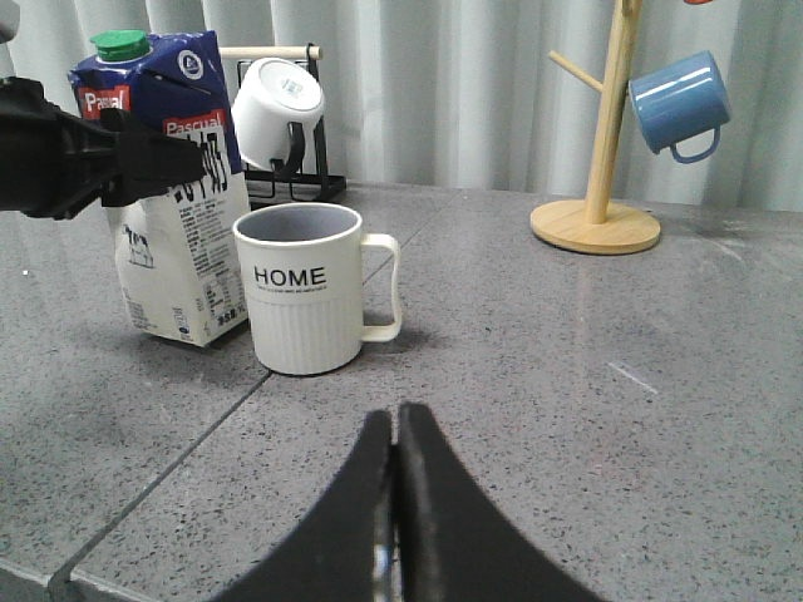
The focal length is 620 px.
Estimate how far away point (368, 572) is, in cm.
6.4
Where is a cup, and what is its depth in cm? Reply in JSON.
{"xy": [299, 250], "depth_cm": 36.6}
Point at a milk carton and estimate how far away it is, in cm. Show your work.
Pixel: (173, 241)
Endpoints: (137, 30), (201, 345)
Apparent size = sqrt((201 - 137)**2 + (345 - 30)**2) = 321 px
Physical size ~ 20.0 cm
Depth = focal length * physical size / apparent size = 620 * 20.0 / 321 = 38.6 cm
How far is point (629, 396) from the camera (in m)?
0.38
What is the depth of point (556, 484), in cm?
31.4
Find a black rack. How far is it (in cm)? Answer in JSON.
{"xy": [324, 184], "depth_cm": 75.0}
